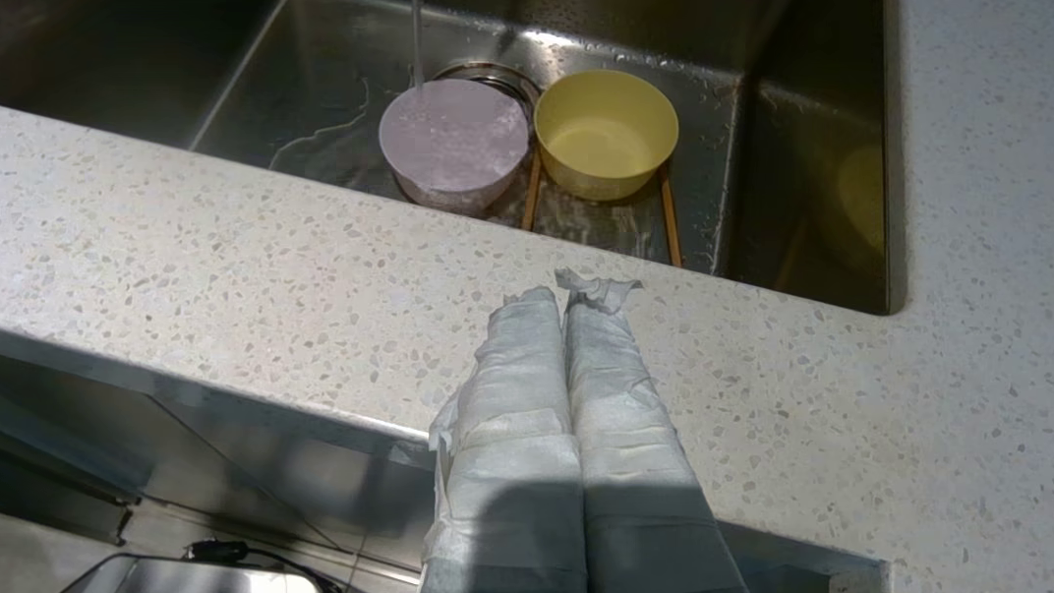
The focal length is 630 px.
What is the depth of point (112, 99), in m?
0.476
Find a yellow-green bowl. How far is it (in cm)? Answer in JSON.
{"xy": [607, 129], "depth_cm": 56.4}
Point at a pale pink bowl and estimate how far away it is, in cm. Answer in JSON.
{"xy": [454, 134], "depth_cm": 52.1}
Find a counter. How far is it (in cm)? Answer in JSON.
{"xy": [258, 271], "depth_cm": 25.4}
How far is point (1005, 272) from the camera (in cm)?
25.7
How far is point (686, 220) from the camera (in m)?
0.533
